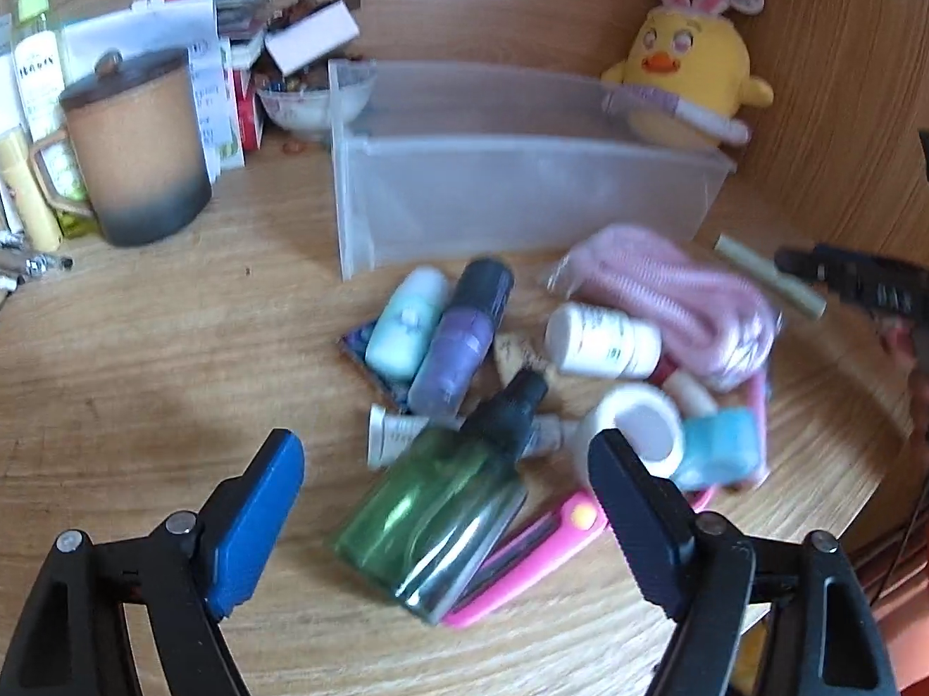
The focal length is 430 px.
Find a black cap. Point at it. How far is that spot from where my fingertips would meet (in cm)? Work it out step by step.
Where the fingertips would meet: pixel (445, 435), depth: about 13.1 cm
Black cap: pixel (482, 287), depth: about 19.1 cm
Forward = object depth - fingertip depth = 19.1 - 13.1 = 6.0 cm
Right of the fingertips: about 1.6 cm
Down from the fingertips: about -5.0 cm
Straight-line distance = sqrt(forward^2 + right^2 + down^2) = sqrt(6.0^2 + 1.6^2 + (-5.0)^2) = 8.0 cm
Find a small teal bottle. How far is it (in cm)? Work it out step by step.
Position in the image: (404, 328)
Edges: (382, 312), (434, 332)
Apparent span = sqrt((434 - 382)^2 + (332 - 312)^2) = 56 px
Actual span: about 2.3 cm
Depth = focal length * actual span / apparent span = 430 * 2.3 / 56 = 17.7 cm
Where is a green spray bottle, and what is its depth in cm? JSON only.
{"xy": [439, 509], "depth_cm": 11.2}
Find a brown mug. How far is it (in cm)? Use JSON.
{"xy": [130, 131], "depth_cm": 17.6}
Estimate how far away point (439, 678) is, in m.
0.103
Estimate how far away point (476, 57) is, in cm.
39.8
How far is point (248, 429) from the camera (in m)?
0.160
